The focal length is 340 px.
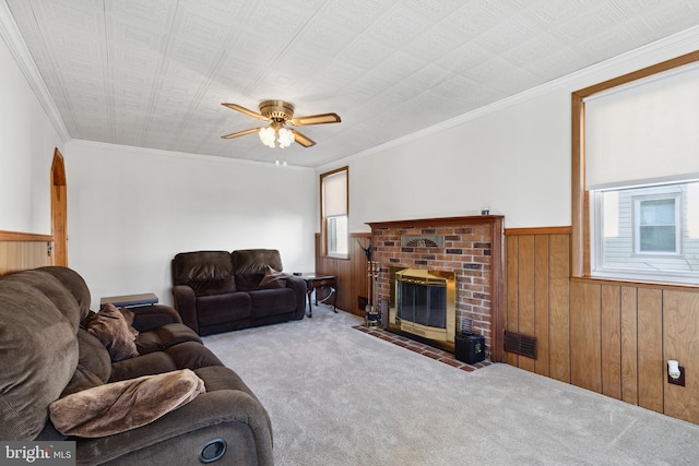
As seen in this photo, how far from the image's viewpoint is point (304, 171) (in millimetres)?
6371

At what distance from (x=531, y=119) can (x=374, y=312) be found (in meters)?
2.89

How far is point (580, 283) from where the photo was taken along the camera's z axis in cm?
278

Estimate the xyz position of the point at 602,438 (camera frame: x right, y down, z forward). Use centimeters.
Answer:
(153, 124, 208)

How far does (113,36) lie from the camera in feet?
7.27

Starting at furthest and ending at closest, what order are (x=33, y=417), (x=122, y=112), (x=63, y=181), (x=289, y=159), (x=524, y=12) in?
(x=289, y=159) → (x=63, y=181) → (x=122, y=112) → (x=524, y=12) → (x=33, y=417)

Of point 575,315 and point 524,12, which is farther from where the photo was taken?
point 575,315

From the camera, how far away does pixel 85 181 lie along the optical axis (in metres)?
4.53

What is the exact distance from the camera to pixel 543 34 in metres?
2.25

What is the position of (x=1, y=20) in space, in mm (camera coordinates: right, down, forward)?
(-1950, -1194, 1934)

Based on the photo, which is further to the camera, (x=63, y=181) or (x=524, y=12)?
(x=63, y=181)

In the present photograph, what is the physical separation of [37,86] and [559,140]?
14.0 ft

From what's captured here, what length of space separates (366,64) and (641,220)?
2.37 m

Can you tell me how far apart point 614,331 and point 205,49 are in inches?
142

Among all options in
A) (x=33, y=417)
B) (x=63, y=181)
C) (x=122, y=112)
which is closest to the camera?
(x=33, y=417)

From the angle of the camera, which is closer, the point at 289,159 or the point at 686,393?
the point at 686,393

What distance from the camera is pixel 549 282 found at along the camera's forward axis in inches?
117

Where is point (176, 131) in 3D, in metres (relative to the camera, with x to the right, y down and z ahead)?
(-2.08, -1.22, 4.15)

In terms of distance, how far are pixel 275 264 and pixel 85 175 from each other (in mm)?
2804

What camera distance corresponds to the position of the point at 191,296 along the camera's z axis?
4234 mm

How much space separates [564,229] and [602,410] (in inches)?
53.2

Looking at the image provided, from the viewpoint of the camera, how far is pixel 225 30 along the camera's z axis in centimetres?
216

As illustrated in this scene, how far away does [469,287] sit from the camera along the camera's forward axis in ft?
11.6
